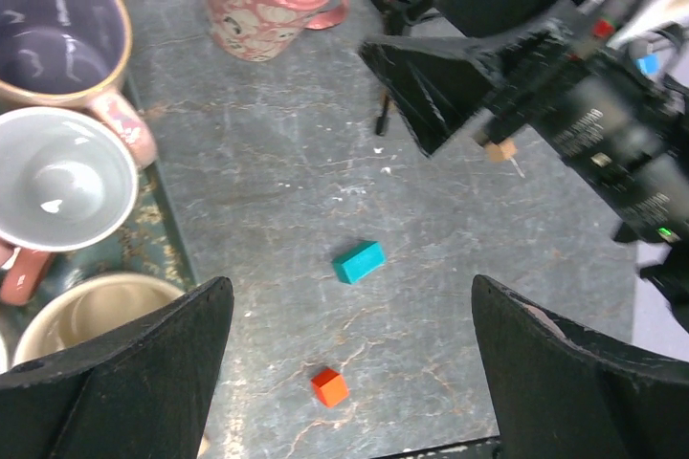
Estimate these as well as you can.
Moving straight from the camera at a steady speed, which of the mug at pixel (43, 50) or the teal block at pixel (362, 260) would be reached later?
The teal block.

Which side of the frame, right or left, would you cut away to lose the orange block at pixel (330, 389) while keeping the mug?
Right.

When shrinking the frame from the right edge only, which survives the crop longest, the teal block at pixel (362, 260) or the mug?
The mug.

If objects in the photo were listed from top to bottom, which of the orange block at pixel (330, 389) or the teal block at pixel (362, 260) would come earlier?
The teal block.

